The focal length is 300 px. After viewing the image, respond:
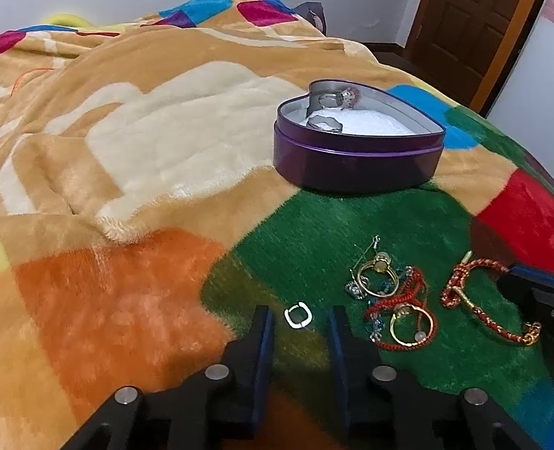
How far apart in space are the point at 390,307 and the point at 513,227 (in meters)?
0.11

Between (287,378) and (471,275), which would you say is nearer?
(287,378)

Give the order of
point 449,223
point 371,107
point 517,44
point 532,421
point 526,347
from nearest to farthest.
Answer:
1. point 532,421
2. point 526,347
3. point 449,223
4. point 371,107
5. point 517,44

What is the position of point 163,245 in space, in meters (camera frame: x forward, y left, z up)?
(0.135, 0.053, -0.009)

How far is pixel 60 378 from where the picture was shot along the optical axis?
2.56 inches

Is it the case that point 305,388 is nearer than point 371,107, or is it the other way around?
point 305,388

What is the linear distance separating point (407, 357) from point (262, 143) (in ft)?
0.49

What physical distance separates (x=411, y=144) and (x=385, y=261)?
6.4 cm

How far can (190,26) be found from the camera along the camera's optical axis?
21.41 inches

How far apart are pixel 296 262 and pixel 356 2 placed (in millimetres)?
1934

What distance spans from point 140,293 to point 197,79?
7.71 inches

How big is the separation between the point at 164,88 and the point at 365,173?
18.2 cm

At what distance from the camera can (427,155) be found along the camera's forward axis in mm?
152

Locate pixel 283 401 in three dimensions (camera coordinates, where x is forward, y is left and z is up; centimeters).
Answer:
(8.7, -0.1, -5.7)

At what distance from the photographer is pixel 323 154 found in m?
0.15

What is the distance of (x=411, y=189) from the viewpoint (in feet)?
0.54

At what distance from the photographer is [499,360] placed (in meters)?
0.10

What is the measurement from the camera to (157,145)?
0.19 metres

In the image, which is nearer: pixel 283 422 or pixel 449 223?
pixel 283 422

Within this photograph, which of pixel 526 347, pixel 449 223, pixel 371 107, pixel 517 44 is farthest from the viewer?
pixel 517 44

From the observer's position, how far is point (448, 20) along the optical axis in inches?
53.19

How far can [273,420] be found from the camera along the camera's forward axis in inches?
3.19

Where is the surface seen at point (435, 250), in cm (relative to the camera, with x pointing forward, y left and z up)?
(14.0, -8.1, -1.2)
